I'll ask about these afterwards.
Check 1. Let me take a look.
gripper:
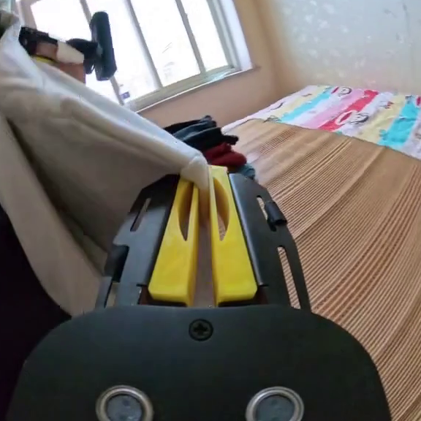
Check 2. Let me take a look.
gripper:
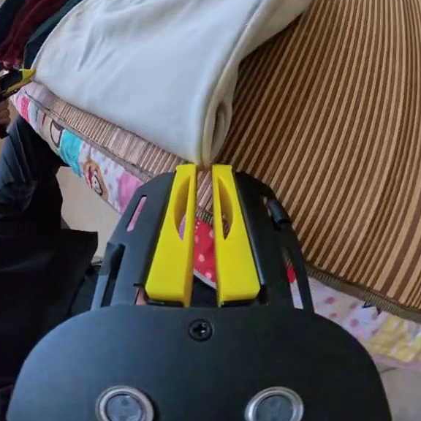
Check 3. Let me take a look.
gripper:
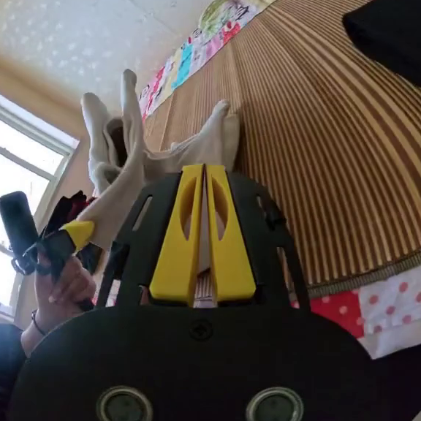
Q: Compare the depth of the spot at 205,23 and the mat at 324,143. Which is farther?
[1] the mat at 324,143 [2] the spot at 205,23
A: 2
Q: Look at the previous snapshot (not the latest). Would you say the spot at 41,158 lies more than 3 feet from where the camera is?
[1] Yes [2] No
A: 2
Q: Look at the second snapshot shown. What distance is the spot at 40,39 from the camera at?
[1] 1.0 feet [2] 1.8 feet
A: 1
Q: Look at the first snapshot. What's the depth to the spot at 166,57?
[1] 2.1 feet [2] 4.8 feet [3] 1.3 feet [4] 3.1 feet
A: 2
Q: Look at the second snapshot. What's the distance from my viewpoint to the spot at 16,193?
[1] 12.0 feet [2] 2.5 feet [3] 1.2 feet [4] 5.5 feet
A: 3
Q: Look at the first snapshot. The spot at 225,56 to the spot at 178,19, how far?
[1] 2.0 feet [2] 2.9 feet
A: 1
